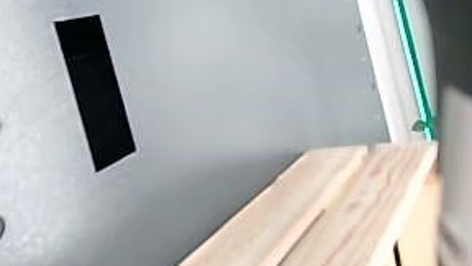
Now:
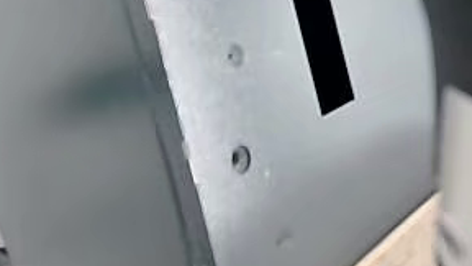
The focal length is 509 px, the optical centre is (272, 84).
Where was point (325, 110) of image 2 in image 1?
[99, 166]
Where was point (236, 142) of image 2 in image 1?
out of view
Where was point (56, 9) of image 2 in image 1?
out of view
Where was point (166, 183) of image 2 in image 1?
out of view
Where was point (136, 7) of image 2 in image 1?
out of view
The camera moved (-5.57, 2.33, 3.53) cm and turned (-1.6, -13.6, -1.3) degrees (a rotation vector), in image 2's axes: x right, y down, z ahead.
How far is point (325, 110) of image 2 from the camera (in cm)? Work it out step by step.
Match in image 1: (99, 166)
Lens distortion: small
Without the rotation = (99, 166) rotated by (1.6, 13.6, 1.3) degrees = (225, 145)
Disparity in x = 225 - 325 = -100 px
Pixels from centre = 225 - 272 = -47 px
Depth = (focal length * move right - pixels from centre * move ahead) / disparity = (509 * (-5.57) - (-47) * 3.53) / (-100) = (-2835.13 - (-165.91)) / (-100) = -2669.22 / (-100) = 26.7 cm
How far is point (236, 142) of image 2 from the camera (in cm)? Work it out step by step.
Match in image 1: out of view, so can't triangulate
Depth ~ 22.3 cm
